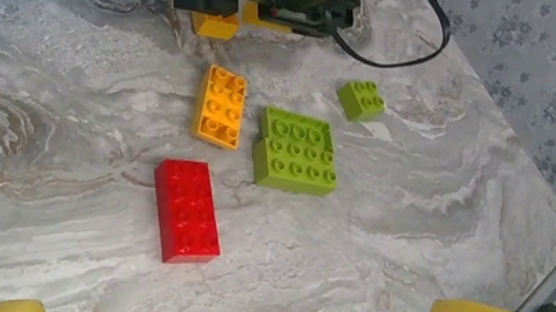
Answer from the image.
Q1. In the camera image, the orange block located at 222,106 is present on which side of the small green brick located at 361,99: left or right?
A1. left

Q2. A vertical partition drawn in the image halfway between the small green brick located at 361,99 and the orange block located at 222,106 splits the picture in two. Which part holds the orange block located at 222,106: left or right?
A2. left

Q3. Pushing the red block located at 187,209 from its right side in the image, would it travel toward the edge or the middle of the photo?
A3. the edge

